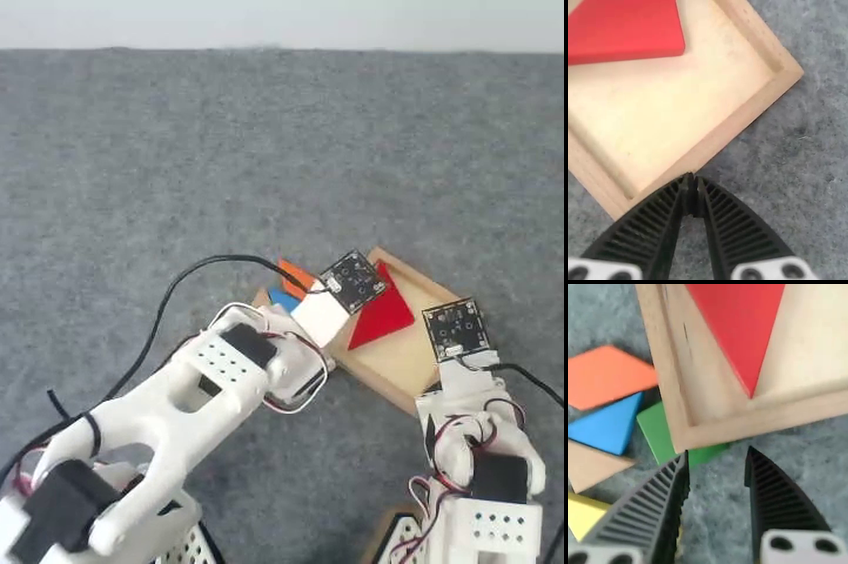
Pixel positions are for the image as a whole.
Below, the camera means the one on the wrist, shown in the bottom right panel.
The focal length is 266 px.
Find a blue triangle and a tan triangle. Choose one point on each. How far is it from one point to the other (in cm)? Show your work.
Blue triangle: pixel (604, 427), depth ≈ 13.4 cm
Tan triangle: pixel (585, 461), depth ≈ 13.9 cm
Difference across the image ≈ 2.1 cm
Depth difference = 13.9 - 13.4 = 0.5 cm
Straight-line distance = √(difference across the image² + depth difference²) = √(2.1² + 0.5²) = 2.2 cm
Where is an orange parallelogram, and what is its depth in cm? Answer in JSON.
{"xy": [593, 376], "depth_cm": 13.2}
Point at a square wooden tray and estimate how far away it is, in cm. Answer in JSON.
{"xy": [793, 411], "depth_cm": 11.8}
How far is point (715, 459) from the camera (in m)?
0.141
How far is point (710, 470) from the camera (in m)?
0.141
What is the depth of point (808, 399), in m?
0.118
